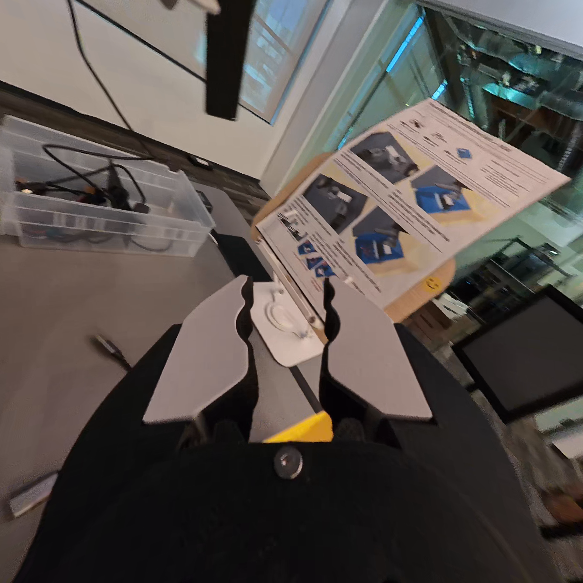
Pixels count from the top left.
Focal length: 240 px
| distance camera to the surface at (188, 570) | 1.5 in |
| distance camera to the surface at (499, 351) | 27.8 in |
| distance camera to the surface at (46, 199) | 12.7 in |
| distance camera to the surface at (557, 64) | 93.4 in |
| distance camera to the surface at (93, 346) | 12.9 in |
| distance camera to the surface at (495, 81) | 125.3 in |
